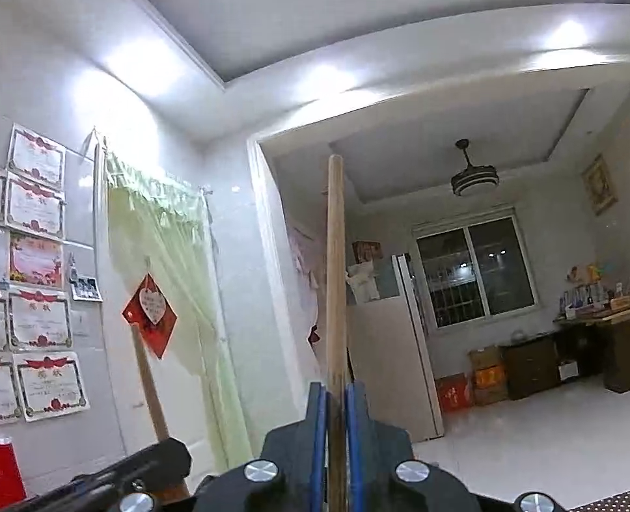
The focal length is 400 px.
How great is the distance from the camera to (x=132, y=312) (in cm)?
170.0

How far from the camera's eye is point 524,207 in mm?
4114

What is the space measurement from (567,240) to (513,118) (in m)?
1.72

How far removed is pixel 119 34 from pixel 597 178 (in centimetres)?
414.5

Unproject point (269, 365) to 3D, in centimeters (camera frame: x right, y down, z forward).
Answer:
(-25.6, 60.6, 220.0)

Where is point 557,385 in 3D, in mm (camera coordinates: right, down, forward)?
(2459, 1264, 3424)

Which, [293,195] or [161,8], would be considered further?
[293,195]

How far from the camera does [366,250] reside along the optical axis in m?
3.92

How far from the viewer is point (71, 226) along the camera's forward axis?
4.330ft

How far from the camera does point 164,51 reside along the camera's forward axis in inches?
67.31

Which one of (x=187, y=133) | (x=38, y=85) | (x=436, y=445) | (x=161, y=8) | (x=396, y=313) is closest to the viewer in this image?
(x=38, y=85)

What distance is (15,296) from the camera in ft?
3.25

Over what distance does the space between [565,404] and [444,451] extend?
1202 millimetres

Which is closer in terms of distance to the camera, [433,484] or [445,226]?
[433,484]

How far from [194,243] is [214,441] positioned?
109.6cm

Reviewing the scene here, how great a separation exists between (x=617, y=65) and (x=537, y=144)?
1.64m

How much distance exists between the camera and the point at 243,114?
2384 millimetres

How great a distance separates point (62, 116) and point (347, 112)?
1.58 metres

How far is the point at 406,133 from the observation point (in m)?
3.13

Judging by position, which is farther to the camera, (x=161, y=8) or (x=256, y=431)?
(x=256, y=431)

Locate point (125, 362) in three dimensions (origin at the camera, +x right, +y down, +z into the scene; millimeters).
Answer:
(-749, 401, 1426)

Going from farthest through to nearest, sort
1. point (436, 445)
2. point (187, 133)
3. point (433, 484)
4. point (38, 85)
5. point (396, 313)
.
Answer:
point (396, 313), point (436, 445), point (187, 133), point (38, 85), point (433, 484)

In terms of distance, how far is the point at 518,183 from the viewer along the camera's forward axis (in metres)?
4.17
